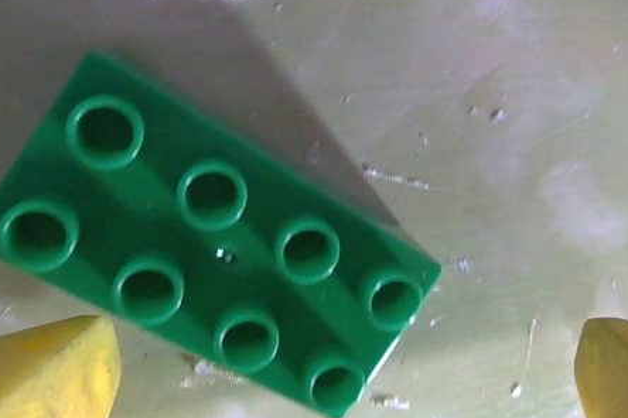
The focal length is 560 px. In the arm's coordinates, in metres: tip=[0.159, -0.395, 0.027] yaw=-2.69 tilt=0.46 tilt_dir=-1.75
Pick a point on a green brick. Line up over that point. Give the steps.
Green brick: at (205, 237)
Where the gripper would land: (345, 311)
Offset right in the image ≈ -0.023 m
Offset up in the image ≈ 0.015 m
Image right, in the arm's axes = (cos(yaw), sin(yaw)) = (cos(-2.69), sin(-2.69)) = (-0.900, -0.436)
Image up, in the arm's axes = (-sin(yaw), cos(yaw)) = (0.436, -0.900)
Move = offset right · image right + offset up · image up = -0.023 · (-0.900, -0.436) + 0.015 · (0.436, -0.900) = (0.027, -0.003) m
Target = tip + move = (0.159, -0.395) + (0.027, -0.003) = (0.186, -0.398) m
Distance to move = √(0.027² + (-0.003)²) = 0.027 m
Lined up before moving (within 0.02 m)? 0.027 ≥ 0.02, so no
